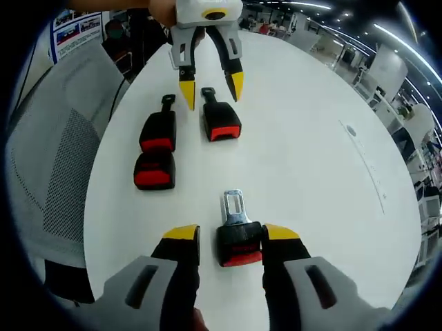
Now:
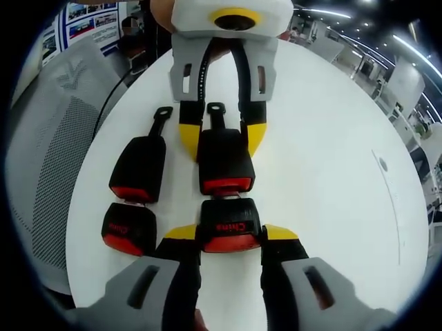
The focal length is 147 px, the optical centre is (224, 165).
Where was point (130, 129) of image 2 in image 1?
[142, 112]
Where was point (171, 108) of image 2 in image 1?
[174, 95]
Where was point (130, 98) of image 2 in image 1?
[135, 91]
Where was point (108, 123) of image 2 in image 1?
[119, 111]
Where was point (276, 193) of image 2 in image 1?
[257, 142]
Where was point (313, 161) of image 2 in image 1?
[284, 123]
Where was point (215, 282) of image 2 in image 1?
[221, 203]
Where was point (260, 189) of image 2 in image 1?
[245, 140]
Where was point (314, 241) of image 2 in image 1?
[291, 174]
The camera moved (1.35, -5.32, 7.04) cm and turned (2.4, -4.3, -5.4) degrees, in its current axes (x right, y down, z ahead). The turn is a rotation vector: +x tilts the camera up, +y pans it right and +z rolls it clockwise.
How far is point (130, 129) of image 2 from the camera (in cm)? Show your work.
Same point in image 1: (142, 112)
Lens distortion: too large to triangulate
Depth: about 19.2 cm
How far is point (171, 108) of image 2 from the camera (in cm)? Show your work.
Same point in image 1: (174, 95)
Lens distortion: too large to triangulate
Depth: about 21.0 cm
